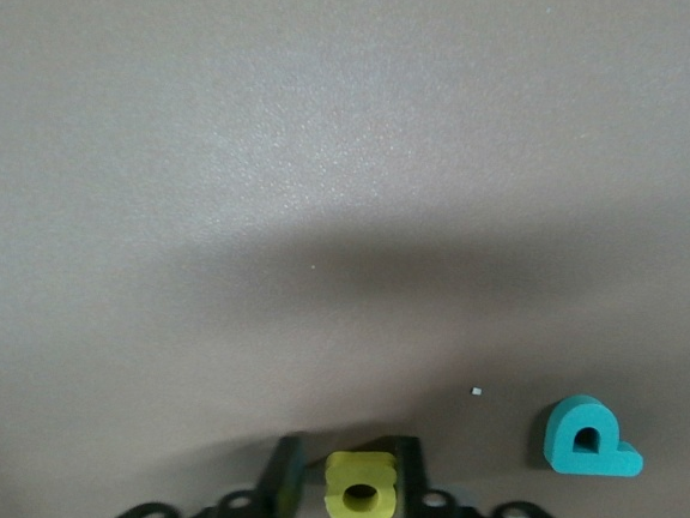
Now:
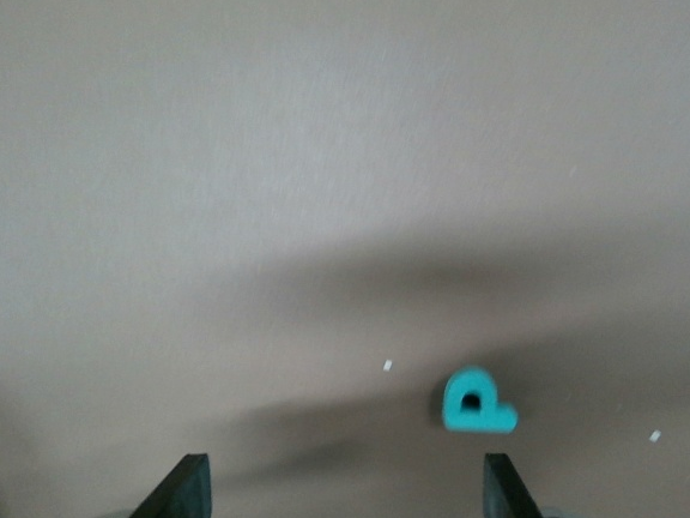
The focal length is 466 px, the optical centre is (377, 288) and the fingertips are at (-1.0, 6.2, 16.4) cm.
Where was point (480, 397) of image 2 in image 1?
[598, 436]
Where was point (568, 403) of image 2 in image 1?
out of view
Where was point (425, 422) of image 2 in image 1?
[525, 463]
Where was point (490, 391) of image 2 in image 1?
[610, 428]
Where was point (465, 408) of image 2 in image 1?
[578, 447]
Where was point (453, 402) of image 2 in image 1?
[563, 440]
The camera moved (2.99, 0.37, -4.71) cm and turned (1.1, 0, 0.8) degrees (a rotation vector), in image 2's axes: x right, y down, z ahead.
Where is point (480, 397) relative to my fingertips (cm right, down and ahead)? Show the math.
In image 1: (598, 436)
Lens distortion: small
With the camera's turn undone = (598, 436) rotated by (-1.1, 0, -0.8) degrees = (602, 443)
Shift in x = 602 − 480 = 122 px
Pixels from centre = 602 − 377 = 225 px
Depth = (focal length × move right − pixels from centre × move ahead) ÷ shift = (466 × 2.99 − 225 × (-4.71)) ÷ 122 = (1393.34 − (-1059.75)) ÷ 122 = 2453.09 ÷ 122 = 20.1 cm
Right of the camera = (x − centre x) × depth ÷ focal length = (480 − 377) × 20.1 ÷ 466 = 4.4 cm
Down from the camera = (y − centre y) × depth ÷ focal length = (397 − 288) × 20.1 ÷ 466 = 4.7 cm
From the fingertips = (right, down, depth) − fingertips = (4.4, 4.7, 20.1) − (-1.0, 6.2, 16.4) = (5.4, -1.5, 3.7) cm
If I closed now, would that point be between the fingertips? no
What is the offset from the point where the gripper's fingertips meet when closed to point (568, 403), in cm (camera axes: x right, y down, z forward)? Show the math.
In image 1: out of view, so can't triangulate
Depth by eye ≈ 20.7 cm
Right of the camera = (x − centre x) × depth ÷ focal length = (568 − 377) × 20.7 ÷ 466 = 8.5 cm
Down from the camera = (y − centre y) × depth ÷ focal length = (403 − 288) × 20.7 ÷ 466 = 5.1 cm
From the fingertips = (right, down, depth) − fingertips = (8.5, 5.1, 20.7) − (-1.0, 6.2, 16.4) = (9.5, -1.1, 4.3) cm
If I closed now, would that point be between the fingertips? no
